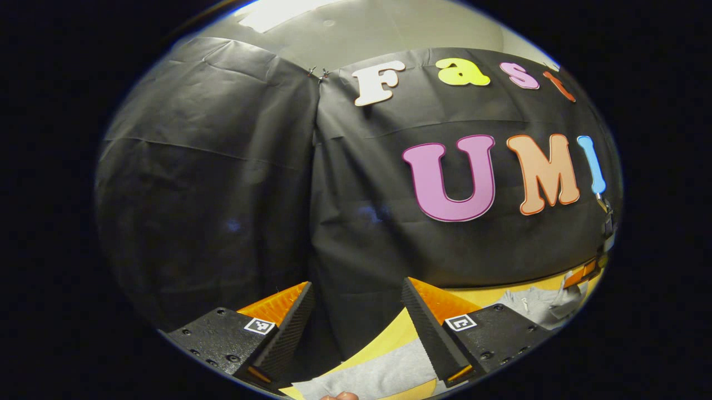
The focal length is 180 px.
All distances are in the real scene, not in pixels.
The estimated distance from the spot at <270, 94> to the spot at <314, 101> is 28.3cm.
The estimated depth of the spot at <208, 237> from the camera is 30.1cm.
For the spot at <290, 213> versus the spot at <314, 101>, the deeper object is the spot at <314, 101>.
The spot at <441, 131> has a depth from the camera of 53.7cm.
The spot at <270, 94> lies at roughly 48.7cm from the camera.
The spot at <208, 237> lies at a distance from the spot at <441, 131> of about 78.9cm.
